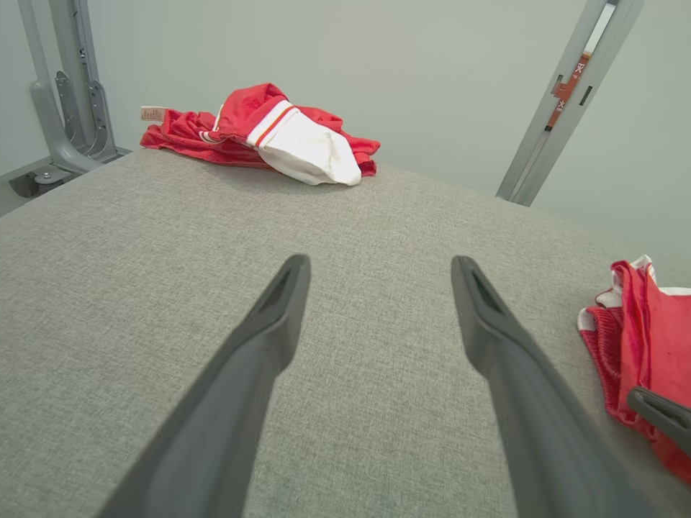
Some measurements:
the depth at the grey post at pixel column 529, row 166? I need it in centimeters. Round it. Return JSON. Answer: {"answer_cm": 70}
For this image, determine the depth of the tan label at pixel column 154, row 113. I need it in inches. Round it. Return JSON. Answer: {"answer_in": 16}
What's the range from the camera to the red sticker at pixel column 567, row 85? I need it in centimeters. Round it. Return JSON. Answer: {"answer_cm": 60}
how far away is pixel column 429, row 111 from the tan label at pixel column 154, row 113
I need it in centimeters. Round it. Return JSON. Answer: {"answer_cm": 50}
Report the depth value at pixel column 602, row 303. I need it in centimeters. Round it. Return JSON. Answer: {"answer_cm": 26}
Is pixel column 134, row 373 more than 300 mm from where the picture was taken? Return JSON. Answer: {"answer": false}
